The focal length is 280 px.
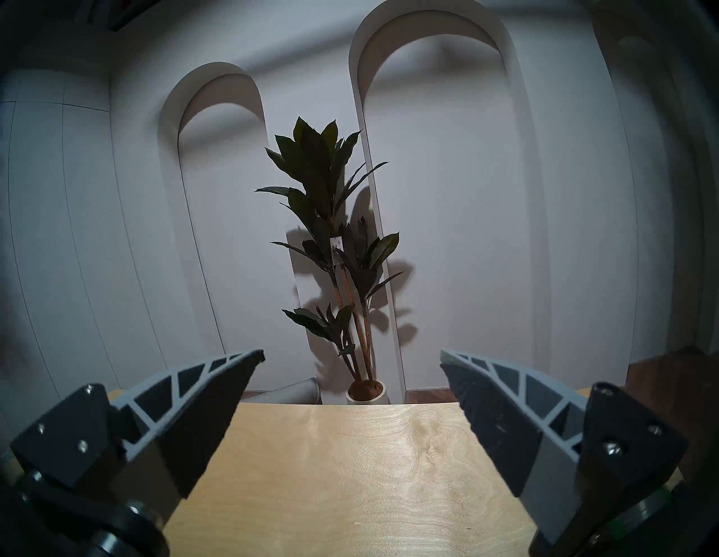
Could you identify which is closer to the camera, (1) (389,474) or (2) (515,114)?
(1) (389,474)

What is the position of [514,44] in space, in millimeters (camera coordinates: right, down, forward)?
(753, -1085, 1034)

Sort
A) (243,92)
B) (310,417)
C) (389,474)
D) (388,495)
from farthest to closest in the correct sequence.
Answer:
(243,92)
(310,417)
(389,474)
(388,495)

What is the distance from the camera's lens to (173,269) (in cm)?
170.7

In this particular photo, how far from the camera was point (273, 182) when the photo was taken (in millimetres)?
1625

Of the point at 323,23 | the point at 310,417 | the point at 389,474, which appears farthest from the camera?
the point at 323,23

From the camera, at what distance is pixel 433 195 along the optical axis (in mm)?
1448

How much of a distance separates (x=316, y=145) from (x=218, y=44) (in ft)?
3.600

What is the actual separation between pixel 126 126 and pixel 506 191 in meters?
2.413

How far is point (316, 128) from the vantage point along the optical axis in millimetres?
1326

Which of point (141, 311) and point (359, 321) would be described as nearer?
point (359, 321)

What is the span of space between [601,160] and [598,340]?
0.890 m

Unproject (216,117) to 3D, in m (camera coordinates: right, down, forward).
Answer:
(-0.881, -1.024, 1.621)

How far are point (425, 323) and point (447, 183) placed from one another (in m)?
0.796

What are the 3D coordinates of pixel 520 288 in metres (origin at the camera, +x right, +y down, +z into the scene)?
(0.918, 0.066, 1.433)

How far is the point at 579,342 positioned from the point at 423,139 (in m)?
1.329

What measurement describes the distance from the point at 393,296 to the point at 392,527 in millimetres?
1381

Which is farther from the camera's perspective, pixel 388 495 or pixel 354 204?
pixel 354 204

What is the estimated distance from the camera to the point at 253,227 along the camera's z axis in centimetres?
172.0

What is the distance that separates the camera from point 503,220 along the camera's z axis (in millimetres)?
1387

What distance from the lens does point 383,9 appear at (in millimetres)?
1163

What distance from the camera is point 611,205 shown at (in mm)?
1081

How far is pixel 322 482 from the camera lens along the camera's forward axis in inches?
13.42
